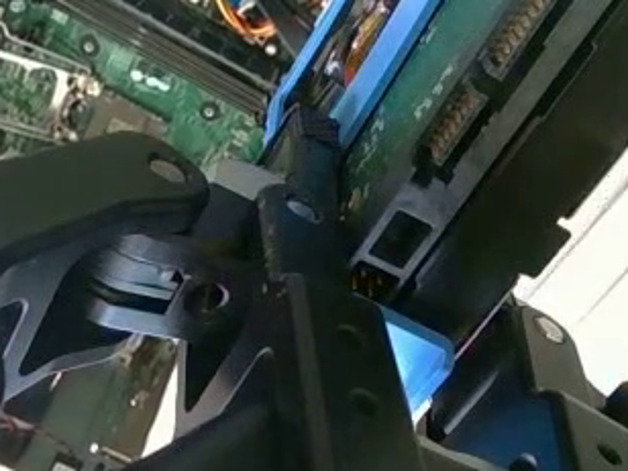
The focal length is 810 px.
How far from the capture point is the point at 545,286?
0.520 metres

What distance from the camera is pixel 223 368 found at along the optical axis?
10.8 centimetres

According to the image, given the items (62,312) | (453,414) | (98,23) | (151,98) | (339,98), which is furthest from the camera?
(151,98)

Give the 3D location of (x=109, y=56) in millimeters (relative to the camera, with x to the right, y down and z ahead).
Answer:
(-114, -100, 451)

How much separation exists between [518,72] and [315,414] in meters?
0.058

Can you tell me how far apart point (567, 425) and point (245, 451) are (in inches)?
1.65

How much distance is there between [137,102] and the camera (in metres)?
0.464

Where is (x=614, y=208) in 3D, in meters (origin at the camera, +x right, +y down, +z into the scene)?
(0.183, -0.016, 0.488)

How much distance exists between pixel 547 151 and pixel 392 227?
0.027m

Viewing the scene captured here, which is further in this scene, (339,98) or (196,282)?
(339,98)

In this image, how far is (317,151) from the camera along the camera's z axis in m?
0.148

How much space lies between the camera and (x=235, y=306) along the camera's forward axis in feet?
0.374

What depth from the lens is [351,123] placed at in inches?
5.92

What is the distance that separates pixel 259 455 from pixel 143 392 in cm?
44.1

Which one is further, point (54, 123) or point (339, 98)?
point (54, 123)

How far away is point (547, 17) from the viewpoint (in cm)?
10.7

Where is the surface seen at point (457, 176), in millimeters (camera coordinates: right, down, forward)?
(21, -9, 118)

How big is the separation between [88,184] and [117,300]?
0.054ft

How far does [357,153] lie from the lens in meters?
0.146

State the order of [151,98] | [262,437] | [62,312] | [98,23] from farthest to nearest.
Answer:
[151,98] → [98,23] → [62,312] → [262,437]

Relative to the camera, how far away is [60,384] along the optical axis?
1.528ft

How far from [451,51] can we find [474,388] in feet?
0.170

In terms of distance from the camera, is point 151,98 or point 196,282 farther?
point 151,98
